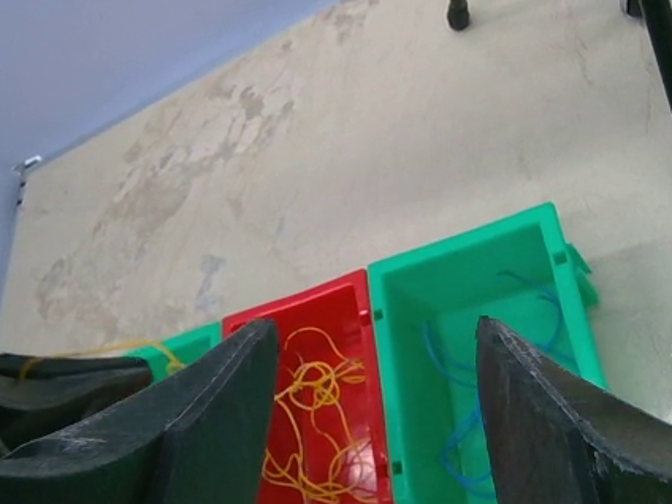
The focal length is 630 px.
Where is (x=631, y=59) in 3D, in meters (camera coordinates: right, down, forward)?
(0.207, -0.135, 0.422)

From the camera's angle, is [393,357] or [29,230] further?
[29,230]

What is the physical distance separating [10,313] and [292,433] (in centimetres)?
48.0

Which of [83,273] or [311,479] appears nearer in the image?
[311,479]

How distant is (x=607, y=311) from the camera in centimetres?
37.2

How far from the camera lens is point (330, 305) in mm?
413

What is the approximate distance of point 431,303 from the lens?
0.41m

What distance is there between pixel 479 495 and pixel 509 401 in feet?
0.96

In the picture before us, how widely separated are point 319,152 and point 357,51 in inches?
4.20

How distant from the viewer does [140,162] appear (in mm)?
725

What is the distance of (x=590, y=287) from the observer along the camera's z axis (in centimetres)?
34.5

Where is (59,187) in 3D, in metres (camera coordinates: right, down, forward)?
(-0.348, -0.081, 0.810)

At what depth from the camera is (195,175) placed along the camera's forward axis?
0.66 meters

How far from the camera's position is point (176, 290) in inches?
23.94

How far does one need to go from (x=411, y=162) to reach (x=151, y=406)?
0.43 metres

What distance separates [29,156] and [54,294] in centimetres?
27.1

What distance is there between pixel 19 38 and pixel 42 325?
320 mm

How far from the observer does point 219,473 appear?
0.326 ft

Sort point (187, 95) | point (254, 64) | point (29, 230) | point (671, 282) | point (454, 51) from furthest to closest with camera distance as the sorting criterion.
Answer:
point (29, 230) → point (187, 95) → point (254, 64) → point (454, 51) → point (671, 282)

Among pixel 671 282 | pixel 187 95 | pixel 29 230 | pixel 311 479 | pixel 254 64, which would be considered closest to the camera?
pixel 671 282

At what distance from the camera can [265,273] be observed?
1.807 ft

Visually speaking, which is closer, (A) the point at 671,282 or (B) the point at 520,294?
(A) the point at 671,282

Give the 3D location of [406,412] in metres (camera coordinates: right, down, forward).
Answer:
(0.039, 0.090, 0.345)
